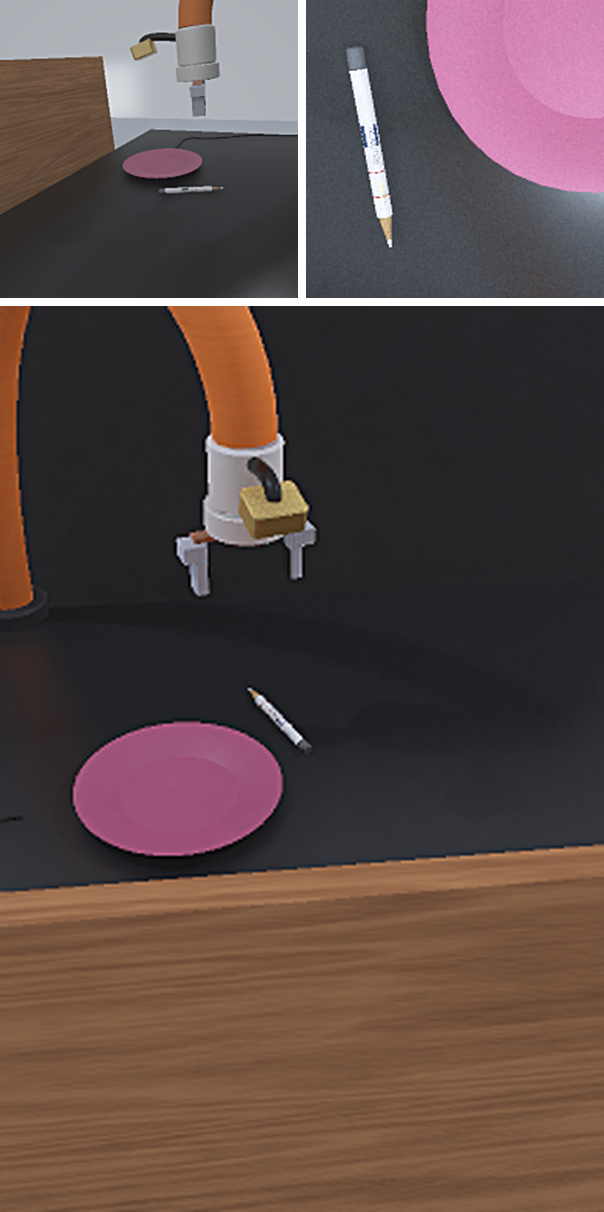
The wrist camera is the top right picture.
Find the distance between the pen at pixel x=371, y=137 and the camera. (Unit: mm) 254 mm
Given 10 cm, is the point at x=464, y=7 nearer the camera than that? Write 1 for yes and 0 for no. 0
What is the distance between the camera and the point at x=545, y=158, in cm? 26.1 cm
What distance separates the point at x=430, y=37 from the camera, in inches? 9.3 in
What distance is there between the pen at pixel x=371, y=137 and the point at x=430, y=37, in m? 0.066 m
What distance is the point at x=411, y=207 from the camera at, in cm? 27.8 cm
